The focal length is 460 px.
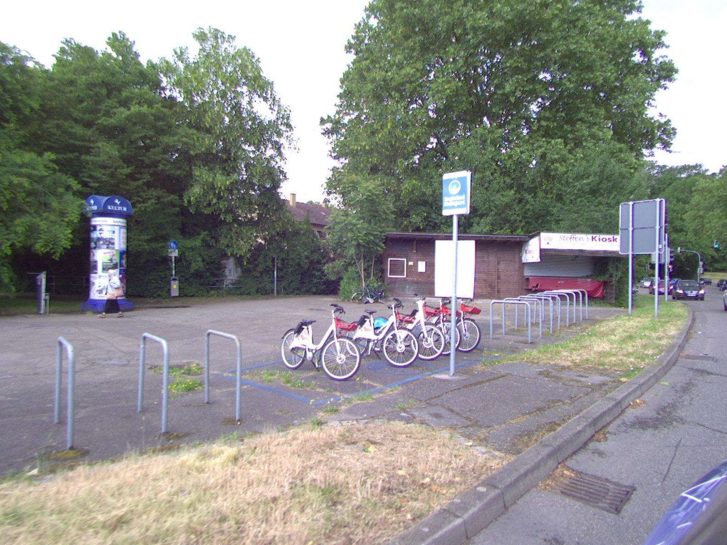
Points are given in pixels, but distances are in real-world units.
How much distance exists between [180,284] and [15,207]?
8.32 m

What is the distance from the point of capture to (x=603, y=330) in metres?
11.4

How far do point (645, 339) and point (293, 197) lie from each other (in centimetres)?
4455

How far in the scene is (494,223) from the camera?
2207cm

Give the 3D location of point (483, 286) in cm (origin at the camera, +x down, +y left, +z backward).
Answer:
(57, -505, -2005)

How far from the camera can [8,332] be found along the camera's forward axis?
33.5 ft

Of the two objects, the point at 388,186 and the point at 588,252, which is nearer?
the point at 588,252

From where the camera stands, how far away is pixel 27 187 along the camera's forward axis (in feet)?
49.6

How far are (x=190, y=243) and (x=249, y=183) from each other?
4686 millimetres

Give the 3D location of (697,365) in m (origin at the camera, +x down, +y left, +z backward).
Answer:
(1.45, -5.40, -7.93)

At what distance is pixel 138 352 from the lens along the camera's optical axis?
28.6 feet

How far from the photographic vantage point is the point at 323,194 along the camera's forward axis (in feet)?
90.0

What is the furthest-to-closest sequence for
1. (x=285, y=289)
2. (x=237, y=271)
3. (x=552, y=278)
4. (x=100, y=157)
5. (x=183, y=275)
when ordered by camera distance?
(x=285, y=289) > (x=237, y=271) > (x=183, y=275) > (x=552, y=278) > (x=100, y=157)

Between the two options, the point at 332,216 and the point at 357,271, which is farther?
the point at 357,271

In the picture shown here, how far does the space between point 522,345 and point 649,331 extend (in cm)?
319

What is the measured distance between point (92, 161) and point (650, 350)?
19594mm

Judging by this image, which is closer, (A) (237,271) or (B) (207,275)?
(B) (207,275)

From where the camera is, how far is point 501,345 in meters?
9.82

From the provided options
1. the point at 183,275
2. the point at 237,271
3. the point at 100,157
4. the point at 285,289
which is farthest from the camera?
the point at 285,289

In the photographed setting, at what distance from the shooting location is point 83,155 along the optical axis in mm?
16955

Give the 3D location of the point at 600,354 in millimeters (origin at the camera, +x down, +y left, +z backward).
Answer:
(1400, -4206, -8546)

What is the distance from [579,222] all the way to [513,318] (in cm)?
906

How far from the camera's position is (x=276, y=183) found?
2528 centimetres
